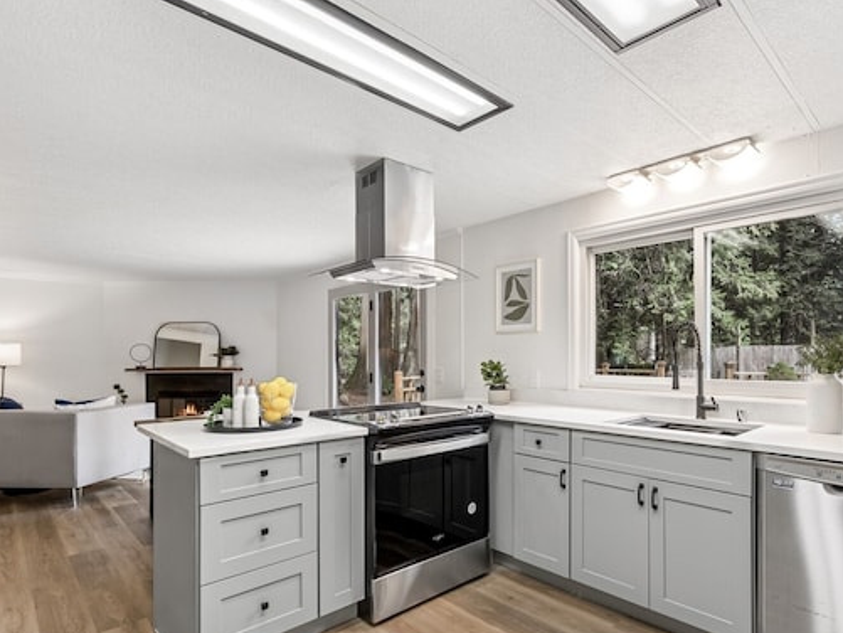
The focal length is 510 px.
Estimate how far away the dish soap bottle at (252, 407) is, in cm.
223.8
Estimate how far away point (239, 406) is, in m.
2.232
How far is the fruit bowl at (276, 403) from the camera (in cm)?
234.0
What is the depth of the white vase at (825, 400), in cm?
219.5
